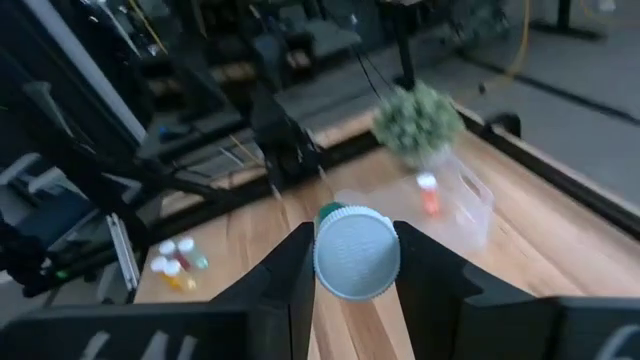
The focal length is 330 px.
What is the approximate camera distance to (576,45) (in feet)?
8.131

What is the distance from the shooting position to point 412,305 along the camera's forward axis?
0.083m

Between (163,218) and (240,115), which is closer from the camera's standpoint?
(163,218)

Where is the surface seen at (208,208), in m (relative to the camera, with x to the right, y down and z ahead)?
(-0.262, 0.065, 0.712)

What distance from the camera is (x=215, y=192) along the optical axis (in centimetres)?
68.0

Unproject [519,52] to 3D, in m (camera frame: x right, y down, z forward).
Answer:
(1.603, -1.056, 2.676)

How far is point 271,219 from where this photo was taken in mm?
637

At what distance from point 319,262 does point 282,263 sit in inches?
0.78

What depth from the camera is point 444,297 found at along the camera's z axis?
6.5 centimetres

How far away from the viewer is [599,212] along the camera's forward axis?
421 millimetres

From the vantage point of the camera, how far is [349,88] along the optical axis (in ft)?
10.464

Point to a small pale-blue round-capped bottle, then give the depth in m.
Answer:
(357, 254), 0.092 m

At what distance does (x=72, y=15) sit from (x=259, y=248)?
3.319 m

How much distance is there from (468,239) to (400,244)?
413 millimetres

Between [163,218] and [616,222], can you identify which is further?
[163,218]

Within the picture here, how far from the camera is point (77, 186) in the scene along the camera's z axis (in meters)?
0.587

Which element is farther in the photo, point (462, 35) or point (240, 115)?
point (462, 35)
